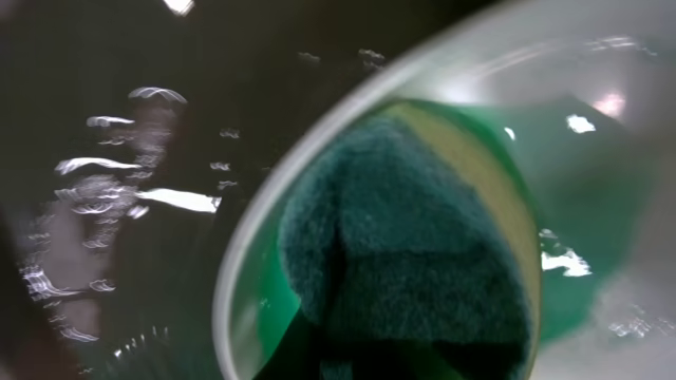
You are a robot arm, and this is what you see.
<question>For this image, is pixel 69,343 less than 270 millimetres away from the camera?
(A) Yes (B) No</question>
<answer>A</answer>
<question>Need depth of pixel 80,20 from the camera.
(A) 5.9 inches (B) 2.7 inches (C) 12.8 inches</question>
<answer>B</answer>
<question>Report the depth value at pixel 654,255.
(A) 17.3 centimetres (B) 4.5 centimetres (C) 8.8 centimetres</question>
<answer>C</answer>
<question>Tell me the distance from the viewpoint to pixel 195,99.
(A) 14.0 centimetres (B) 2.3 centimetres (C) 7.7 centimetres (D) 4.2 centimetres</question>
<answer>C</answer>
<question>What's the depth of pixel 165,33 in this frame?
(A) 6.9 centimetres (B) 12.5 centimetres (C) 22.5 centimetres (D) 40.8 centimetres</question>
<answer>A</answer>
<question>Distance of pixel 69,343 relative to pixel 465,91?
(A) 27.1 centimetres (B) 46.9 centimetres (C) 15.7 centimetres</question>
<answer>C</answer>
